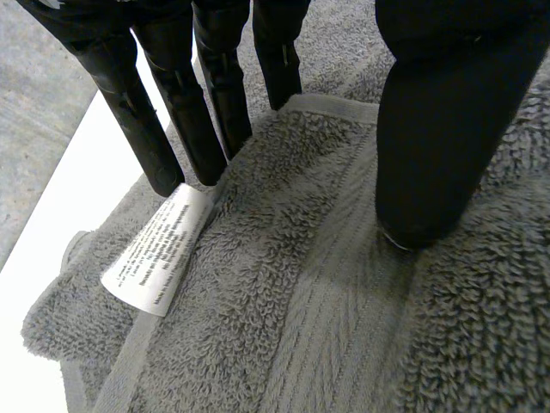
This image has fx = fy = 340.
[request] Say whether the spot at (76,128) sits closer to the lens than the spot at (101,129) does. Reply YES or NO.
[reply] NO
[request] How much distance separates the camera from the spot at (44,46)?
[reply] 47.3 centimeters, roughly.
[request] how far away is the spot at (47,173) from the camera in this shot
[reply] 48.2 centimeters, roughly.
